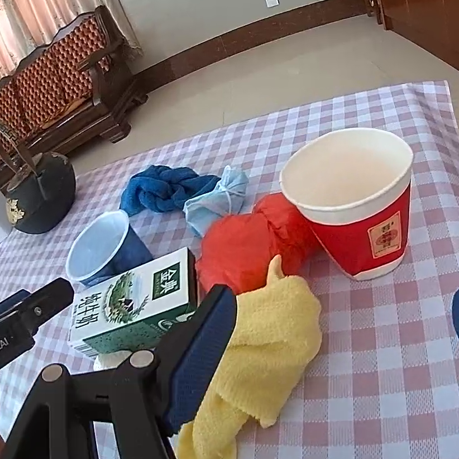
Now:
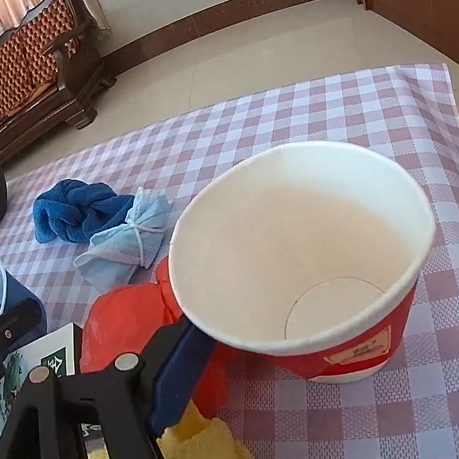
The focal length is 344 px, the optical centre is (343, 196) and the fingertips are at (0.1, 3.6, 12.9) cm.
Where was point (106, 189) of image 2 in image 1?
[190, 171]
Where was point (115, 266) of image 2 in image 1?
[212, 215]
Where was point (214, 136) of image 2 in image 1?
[273, 136]
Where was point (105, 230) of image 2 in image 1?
[198, 196]
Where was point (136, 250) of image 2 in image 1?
[227, 206]
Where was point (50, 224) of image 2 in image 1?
[141, 198]
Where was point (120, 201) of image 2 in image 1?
[204, 180]
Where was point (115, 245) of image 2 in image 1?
[213, 200]
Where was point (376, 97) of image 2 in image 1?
[393, 107]
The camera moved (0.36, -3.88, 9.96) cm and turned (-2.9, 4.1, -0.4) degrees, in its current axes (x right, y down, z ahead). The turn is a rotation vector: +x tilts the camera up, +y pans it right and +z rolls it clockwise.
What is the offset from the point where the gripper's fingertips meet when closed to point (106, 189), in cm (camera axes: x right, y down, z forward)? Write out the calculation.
Match in image 1: (190, 171)
Lens distortion: too large to triangulate
Depth ~ 22.5 cm
Right of the camera ~ -18.8 cm
Down from the camera ~ -0.6 cm
Offset = (right, down, depth) - fingertips = (-18.8, -0.6, 22.5) - (0.1, 3.6, 12.9) = (-18.9, -4.2, 9.6) cm
If I closed now, would that point be between the fingertips? no
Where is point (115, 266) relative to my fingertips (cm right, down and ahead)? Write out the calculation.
Match in image 1: (212, 215)
Lens distortion: too large to triangulate
Depth ~ 16.3 cm
Right of the camera ~ -13.1 cm
Down from the camera ~ 4.0 cm
Offset = (right, down, depth) - fingertips = (-13.1, 4.0, 16.3) - (0.1, 3.6, 12.9) = (-13.2, 0.4, 3.4) cm
If I closed now, would that point be between the fingertips? no
